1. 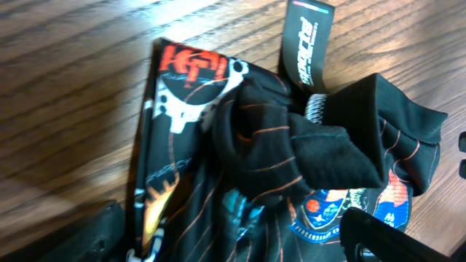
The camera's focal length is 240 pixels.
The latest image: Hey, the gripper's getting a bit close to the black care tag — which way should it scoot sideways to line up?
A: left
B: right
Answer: B
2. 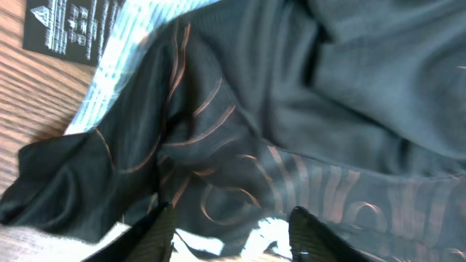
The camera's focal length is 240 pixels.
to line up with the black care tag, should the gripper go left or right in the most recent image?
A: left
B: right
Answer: A
